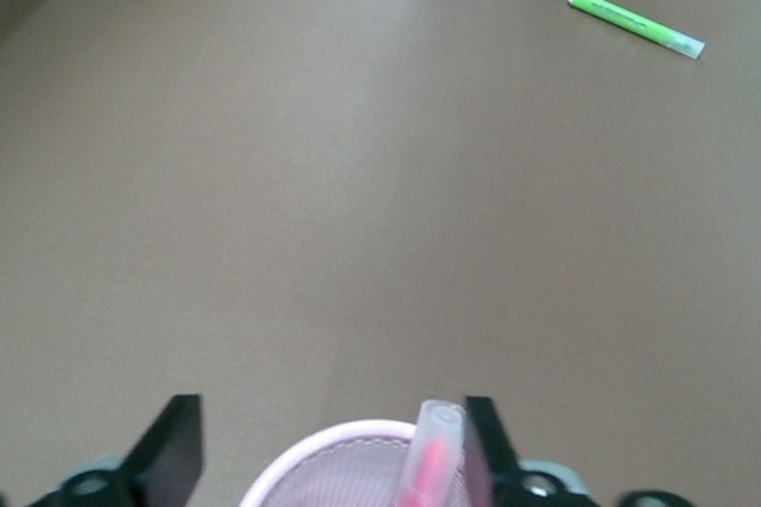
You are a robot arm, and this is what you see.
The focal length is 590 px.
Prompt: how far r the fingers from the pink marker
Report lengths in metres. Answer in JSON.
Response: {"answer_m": 0.036}

